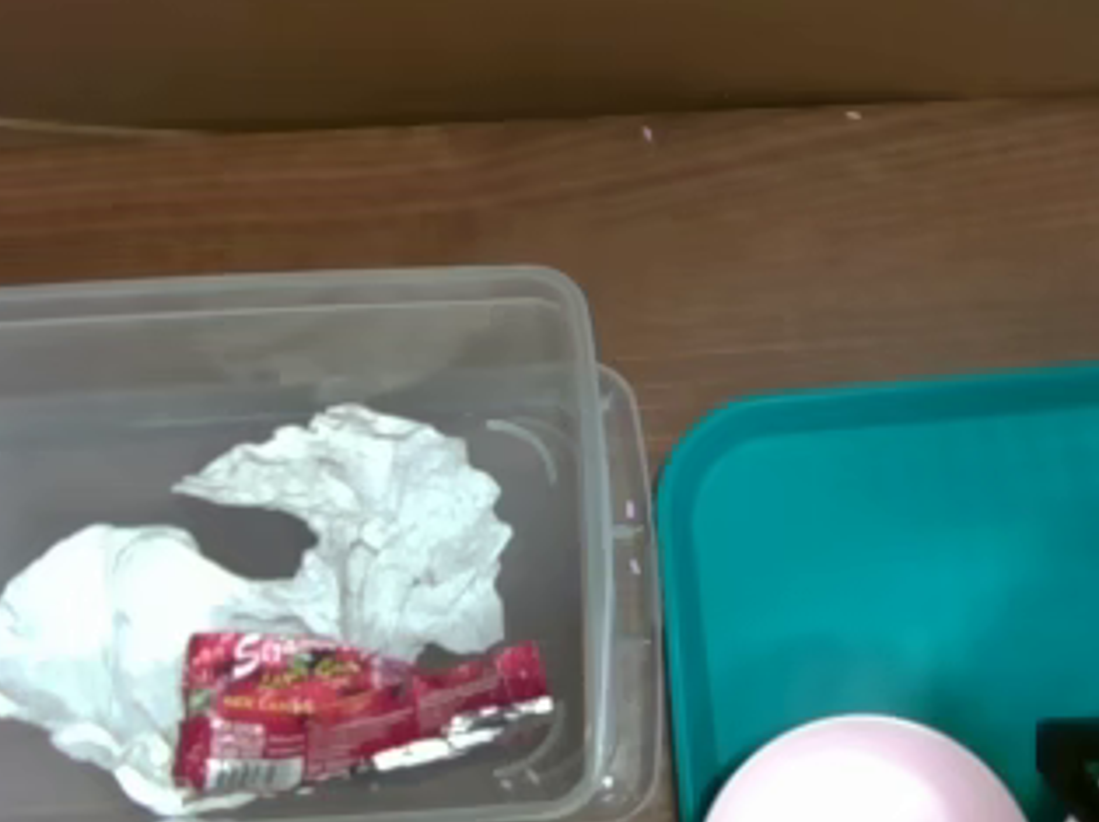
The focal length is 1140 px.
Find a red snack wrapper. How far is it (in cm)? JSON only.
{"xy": [309, 711], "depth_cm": 42.2}
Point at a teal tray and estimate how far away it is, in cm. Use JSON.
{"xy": [978, 554], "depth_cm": 46.6}
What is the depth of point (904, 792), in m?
0.419
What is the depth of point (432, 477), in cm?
46.0
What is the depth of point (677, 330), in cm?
49.5
